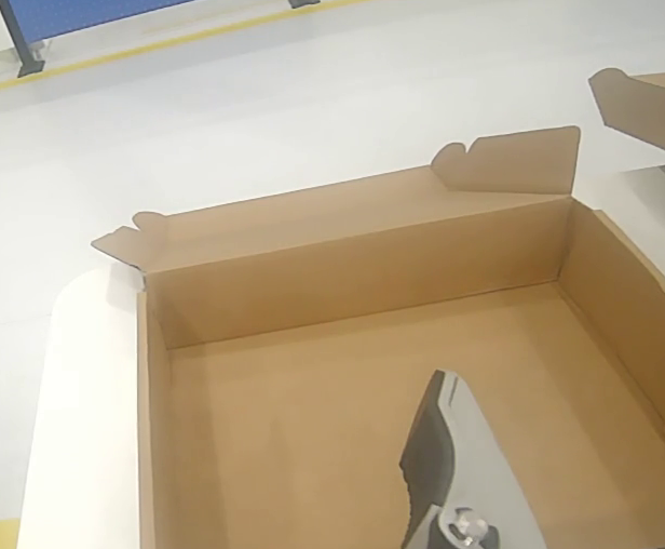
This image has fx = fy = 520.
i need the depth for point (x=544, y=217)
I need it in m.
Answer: Estimated at 0.42 m.
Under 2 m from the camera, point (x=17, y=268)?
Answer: Yes
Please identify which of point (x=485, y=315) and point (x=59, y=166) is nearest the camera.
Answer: Point (x=485, y=315), it seems.
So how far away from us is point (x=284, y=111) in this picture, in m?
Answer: Around 2.15 m.
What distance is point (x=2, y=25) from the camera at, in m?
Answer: Maybe 2.50 m.
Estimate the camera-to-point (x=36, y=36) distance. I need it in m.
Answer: Depth: 2.59 m.
